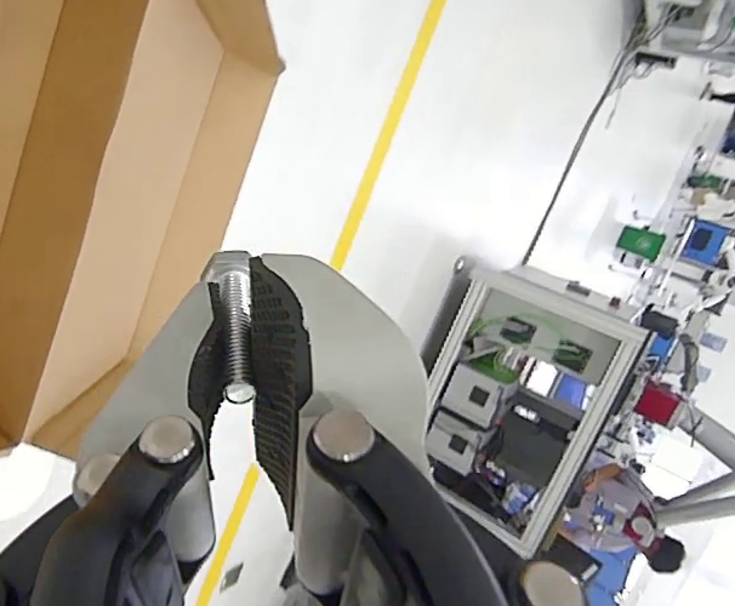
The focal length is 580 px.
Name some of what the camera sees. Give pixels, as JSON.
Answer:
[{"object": "silver bolt", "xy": [232, 333]}]

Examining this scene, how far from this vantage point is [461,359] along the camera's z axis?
118.63 inches

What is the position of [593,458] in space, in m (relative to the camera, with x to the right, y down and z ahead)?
(1.106, 0.787, 3.069)

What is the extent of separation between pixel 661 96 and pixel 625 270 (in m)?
2.038

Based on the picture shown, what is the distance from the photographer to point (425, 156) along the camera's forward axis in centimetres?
224.2

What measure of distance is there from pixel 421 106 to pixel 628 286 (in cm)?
528.1

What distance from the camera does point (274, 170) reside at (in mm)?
1587

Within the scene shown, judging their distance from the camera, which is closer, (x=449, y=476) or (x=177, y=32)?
(x=177, y=32)

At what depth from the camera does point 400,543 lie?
2.93 inches

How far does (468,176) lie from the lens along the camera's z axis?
2633 mm

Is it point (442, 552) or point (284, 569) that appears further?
point (284, 569)

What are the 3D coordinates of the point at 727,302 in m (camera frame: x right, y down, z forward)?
(3.580, 0.002, 6.249)

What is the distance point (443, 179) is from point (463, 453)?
1397 mm

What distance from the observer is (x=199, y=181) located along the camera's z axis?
0.522 metres

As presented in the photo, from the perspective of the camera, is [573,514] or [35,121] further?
[573,514]

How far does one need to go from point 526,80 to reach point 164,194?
8.522 ft

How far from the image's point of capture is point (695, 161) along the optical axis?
22.297ft

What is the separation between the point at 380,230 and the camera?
7.198ft
